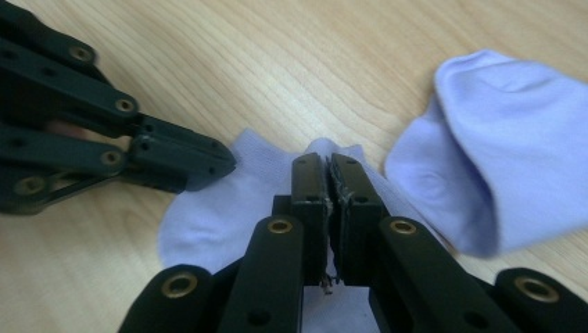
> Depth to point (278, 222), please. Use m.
0.074 meters
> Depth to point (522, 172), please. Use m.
0.118 meters
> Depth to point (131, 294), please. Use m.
0.128 meters
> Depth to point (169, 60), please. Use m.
0.171 meters
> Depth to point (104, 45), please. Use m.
0.174 meters
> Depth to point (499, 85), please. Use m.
0.145 meters
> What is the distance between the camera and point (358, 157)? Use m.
0.150 meters
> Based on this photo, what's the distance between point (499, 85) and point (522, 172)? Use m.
0.051 meters
